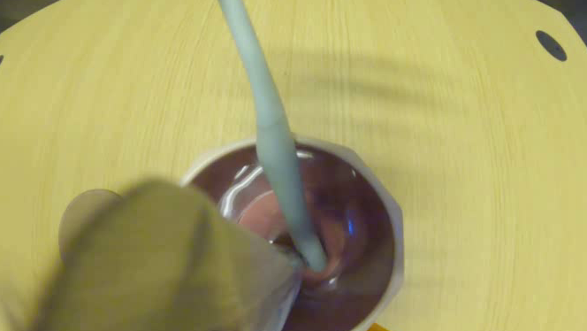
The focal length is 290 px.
Check: the point at (128, 108) nearer than 300 mm to camera? Format: JSON

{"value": true}

Along the viewing direction, how far away is the point at (211, 92) in mm? Format: JSON

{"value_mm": 212}

What's the z-distance of the point at (141, 89) from the camera in mm? Format: JSON

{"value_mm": 213}

What's the length of the vector from the point at (203, 99) to the point at (532, 219) in mm? Format: JSON

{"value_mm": 285}

